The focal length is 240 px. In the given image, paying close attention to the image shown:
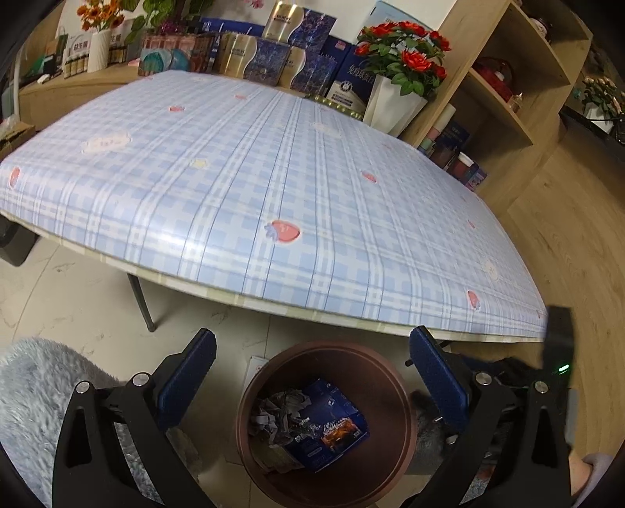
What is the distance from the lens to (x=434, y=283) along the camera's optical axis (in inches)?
9.52

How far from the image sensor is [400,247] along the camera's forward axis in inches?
10.10

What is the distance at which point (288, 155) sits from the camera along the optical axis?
0.953 feet

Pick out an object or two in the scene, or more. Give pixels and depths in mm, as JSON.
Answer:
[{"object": "blue snack packet", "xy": [333, 427], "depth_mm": 349}, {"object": "round brown bin", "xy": [394, 390], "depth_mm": 323}, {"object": "folding table", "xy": [250, 187], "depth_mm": 220}]

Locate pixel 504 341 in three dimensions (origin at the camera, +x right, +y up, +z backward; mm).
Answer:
(326, -138, -288)

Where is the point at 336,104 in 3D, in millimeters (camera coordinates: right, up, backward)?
(96, 575, -753)

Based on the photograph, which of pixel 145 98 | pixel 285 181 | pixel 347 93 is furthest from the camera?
pixel 347 93

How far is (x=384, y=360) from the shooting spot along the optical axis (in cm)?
34.1

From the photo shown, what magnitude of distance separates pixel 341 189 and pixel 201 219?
0.17 m

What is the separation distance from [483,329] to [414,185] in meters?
0.29

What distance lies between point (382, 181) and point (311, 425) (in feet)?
1.44

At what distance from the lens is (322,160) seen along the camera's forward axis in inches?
12.57

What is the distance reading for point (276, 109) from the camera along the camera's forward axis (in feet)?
1.33

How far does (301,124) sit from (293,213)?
0.27 metres

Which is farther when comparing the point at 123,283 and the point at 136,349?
the point at 123,283

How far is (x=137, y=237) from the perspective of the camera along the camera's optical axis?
15.2 centimetres

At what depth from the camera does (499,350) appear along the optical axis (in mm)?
647
